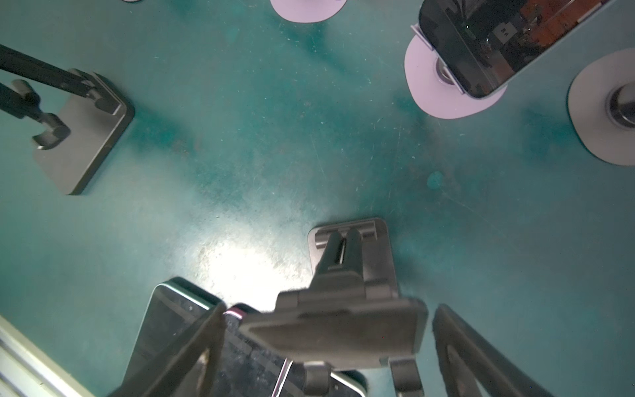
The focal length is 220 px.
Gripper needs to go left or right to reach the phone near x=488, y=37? right
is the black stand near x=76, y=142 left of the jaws yes
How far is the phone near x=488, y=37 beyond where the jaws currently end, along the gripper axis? 83 mm
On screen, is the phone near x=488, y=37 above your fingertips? yes
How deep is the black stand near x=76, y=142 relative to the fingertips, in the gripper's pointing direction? 177 mm
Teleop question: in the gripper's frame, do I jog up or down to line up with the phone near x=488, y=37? up
